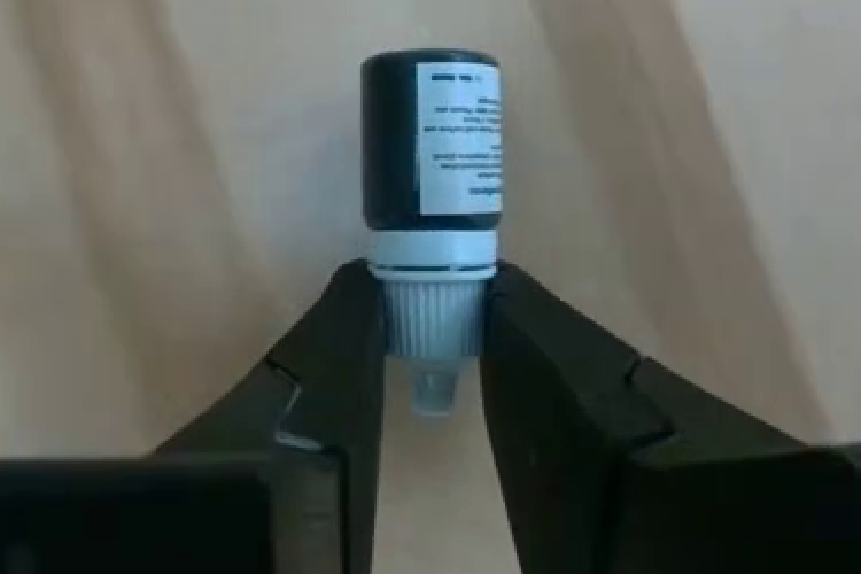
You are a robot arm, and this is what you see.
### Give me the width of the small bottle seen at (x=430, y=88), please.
~1.6 centimetres

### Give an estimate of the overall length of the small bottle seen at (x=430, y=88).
~4.7 centimetres

